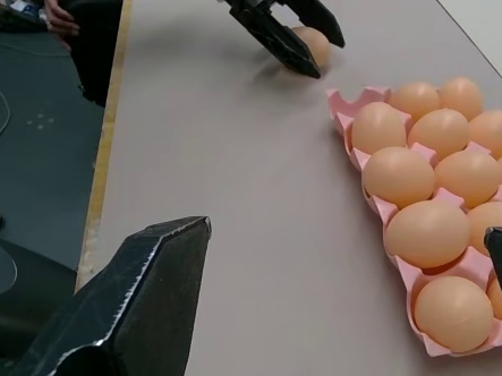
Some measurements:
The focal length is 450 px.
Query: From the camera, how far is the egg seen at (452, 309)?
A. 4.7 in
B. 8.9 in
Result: B
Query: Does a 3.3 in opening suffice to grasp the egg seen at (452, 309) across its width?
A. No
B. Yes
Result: B
